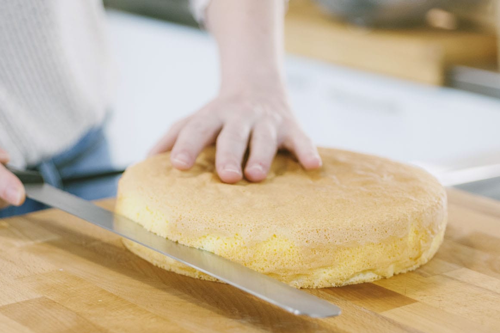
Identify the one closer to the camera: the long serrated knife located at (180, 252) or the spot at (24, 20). long serrated knife located at (180, 252)
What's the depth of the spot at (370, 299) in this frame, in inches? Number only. 27.1
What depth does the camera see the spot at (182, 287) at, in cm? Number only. 69.8
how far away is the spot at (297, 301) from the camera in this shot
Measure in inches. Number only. 25.1
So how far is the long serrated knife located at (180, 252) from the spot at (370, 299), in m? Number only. 0.141
